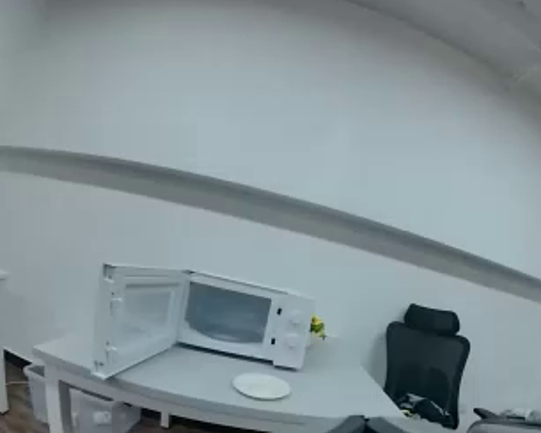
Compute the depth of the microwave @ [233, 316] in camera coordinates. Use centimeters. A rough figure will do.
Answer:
About 91cm from the camera.
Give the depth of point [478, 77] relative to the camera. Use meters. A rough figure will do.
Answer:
Somewhere near 1.69m.
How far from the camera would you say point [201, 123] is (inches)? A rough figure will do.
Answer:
Roughly 64in.
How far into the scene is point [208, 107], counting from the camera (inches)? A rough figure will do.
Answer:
Roughly 65in.
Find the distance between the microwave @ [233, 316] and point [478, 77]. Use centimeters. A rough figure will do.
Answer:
roughly 240cm
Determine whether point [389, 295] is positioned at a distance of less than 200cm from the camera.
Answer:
yes
